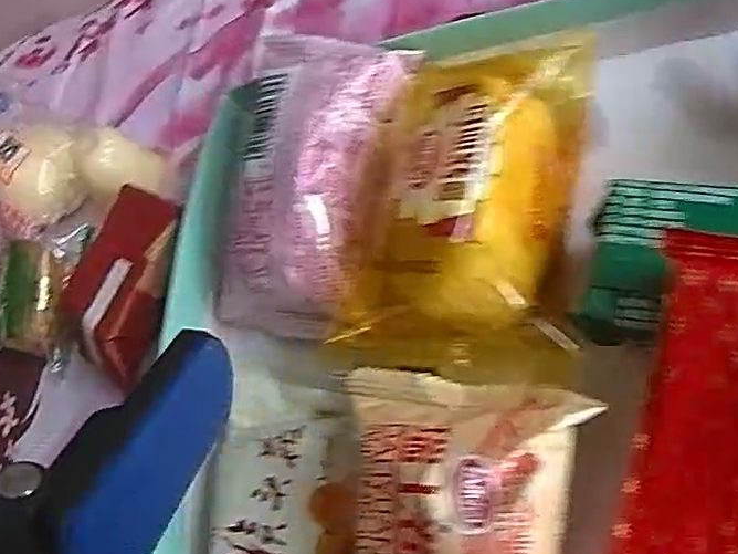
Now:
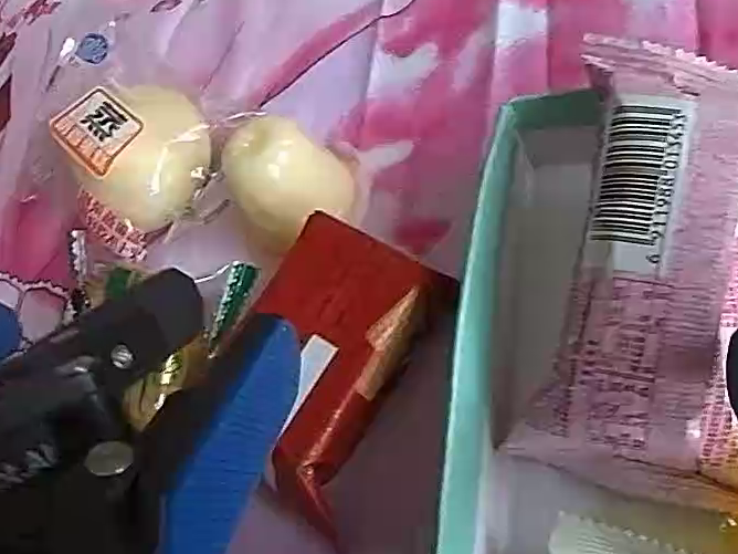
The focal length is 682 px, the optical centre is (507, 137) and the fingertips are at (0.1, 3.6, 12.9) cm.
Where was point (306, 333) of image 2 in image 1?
[114, 258]
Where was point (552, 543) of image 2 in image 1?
[237, 370]
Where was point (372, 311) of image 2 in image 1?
[149, 239]
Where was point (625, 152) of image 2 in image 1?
[260, 105]
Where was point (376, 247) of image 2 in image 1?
[157, 200]
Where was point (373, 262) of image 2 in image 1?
[153, 208]
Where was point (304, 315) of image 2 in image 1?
[114, 248]
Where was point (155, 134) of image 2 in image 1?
[38, 153]
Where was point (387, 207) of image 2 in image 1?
[181, 178]
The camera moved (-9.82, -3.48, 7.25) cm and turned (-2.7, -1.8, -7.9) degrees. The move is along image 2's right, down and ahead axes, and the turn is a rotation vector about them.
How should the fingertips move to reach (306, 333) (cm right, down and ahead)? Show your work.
In image 1: (114, 258)
Lens distortion: too large to triangulate
Estimated depth ~ 16.3 cm
Right of the camera ~ -5.1 cm
Down from the camera ~ 5.0 cm
From the fingertips = (right, down, depth) - fingertips = (-5.1, 5.0, 16.3) - (0.1, 3.6, 12.9) = (-5.2, 1.4, 3.4) cm
Between the fingers? no
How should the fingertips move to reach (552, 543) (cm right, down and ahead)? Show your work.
In image 1: (237, 370)
Lens distortion: too large to triangulate
Estimated depth ~ 12.8 cm
Right of the camera ~ 1.0 cm
Down from the camera ~ 8.7 cm
From the fingertips = (right, down, depth) - fingertips = (1.0, 8.7, 12.8) - (0.1, 3.6, 12.9) = (0.9, 5.1, -0.1) cm
Between the fingers? no
